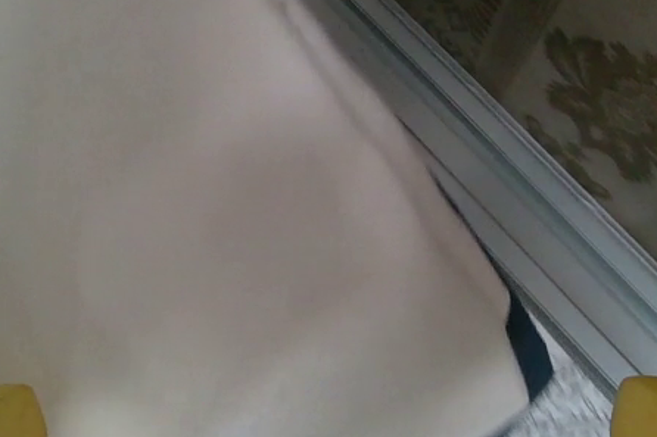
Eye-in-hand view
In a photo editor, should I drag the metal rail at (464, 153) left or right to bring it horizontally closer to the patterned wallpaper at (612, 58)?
right
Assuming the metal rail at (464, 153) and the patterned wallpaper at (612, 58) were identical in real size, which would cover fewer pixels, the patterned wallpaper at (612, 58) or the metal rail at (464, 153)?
the metal rail
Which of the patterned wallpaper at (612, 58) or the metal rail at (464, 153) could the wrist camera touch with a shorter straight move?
the patterned wallpaper
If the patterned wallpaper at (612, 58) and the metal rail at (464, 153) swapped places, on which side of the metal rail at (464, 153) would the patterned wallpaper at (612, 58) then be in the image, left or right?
left
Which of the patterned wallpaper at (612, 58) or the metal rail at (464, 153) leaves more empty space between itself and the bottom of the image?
the patterned wallpaper
